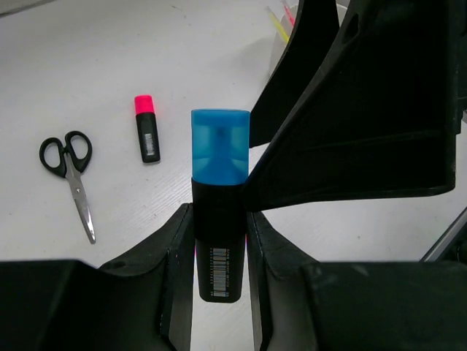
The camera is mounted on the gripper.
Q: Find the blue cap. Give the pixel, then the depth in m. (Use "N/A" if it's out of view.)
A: (x=220, y=150), 0.12 metres
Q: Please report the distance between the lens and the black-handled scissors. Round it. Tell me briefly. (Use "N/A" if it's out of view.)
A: The black-handled scissors has a depth from the camera of 0.37 metres.
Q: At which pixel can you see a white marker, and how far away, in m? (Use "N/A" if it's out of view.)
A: N/A
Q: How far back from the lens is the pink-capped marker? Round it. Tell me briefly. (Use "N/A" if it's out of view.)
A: The pink-capped marker sits 0.39 metres from the camera.
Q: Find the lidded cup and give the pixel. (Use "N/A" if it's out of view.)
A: N/A
